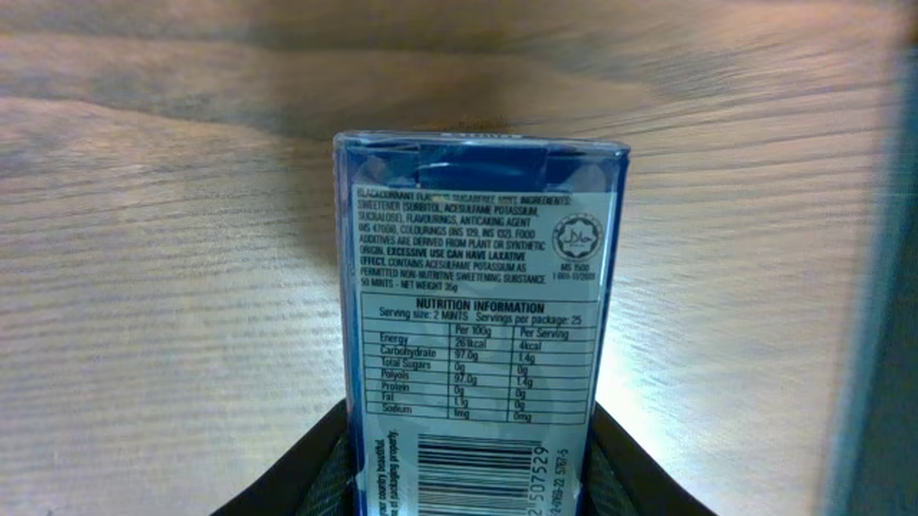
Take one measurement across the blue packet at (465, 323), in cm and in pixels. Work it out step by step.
Actual span ≈ 3.7 cm
Edges: (343, 323), (604, 323)
Apparent span = 604 − 343 = 261 px
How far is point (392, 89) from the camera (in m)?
0.11
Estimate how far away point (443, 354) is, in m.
0.07
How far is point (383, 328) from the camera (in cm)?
6.6
